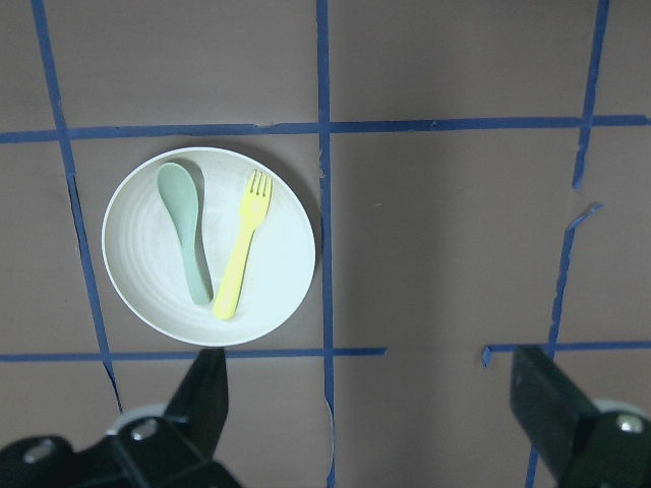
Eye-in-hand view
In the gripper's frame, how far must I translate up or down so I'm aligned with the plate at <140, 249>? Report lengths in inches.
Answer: Move the gripper 1.3 in down.
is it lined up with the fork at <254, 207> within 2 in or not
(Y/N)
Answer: N.
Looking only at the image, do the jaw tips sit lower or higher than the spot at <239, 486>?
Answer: In the image, the jaw tips appear higher than the spot at <239, 486>.
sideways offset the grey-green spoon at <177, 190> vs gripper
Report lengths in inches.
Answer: It comes to 6.5 in to the left.
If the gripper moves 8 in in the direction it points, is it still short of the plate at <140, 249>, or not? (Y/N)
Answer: Y.
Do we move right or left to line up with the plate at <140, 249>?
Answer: From what I can see, left.
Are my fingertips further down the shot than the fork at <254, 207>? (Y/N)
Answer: Y.
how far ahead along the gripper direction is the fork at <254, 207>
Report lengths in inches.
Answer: 11.6 in in the pointing direction.
